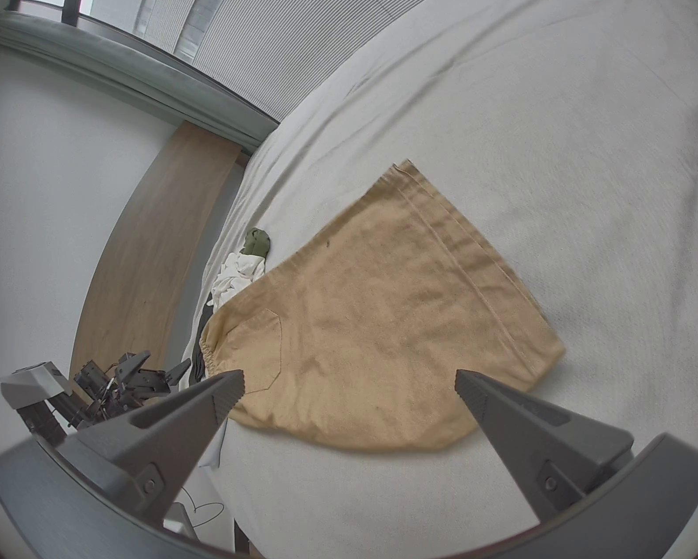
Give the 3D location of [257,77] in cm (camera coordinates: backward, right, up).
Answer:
(-84.7, -46.8, 101.0)

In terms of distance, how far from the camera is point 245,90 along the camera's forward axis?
91.5cm

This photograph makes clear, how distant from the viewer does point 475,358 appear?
0.14 m

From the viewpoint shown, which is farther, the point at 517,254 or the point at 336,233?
the point at 336,233

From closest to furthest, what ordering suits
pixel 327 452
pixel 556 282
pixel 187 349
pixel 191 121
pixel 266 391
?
pixel 556 282 → pixel 327 452 → pixel 266 391 → pixel 187 349 → pixel 191 121

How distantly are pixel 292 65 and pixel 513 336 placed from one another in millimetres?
1292

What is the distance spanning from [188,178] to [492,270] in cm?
131.0

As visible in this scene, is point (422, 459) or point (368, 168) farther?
point (368, 168)

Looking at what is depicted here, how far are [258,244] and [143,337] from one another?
760 millimetres

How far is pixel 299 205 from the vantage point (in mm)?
433

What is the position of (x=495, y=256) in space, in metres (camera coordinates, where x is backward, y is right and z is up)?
(-0.148, 0.107, 0.015)

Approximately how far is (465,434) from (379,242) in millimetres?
188

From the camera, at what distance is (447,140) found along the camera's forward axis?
0.21 m

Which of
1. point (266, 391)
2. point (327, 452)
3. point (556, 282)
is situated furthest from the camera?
point (266, 391)

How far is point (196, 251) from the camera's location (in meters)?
0.95

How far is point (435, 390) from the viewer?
15.2 cm

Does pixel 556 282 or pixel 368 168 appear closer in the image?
pixel 556 282

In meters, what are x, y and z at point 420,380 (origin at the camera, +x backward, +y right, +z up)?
(-0.164, 0.054, -0.077)

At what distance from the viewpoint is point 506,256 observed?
0.15 metres

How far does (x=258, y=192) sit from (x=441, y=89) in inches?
25.79

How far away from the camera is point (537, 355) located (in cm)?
11.2

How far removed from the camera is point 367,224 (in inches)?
10.30

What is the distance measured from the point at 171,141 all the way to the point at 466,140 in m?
1.39
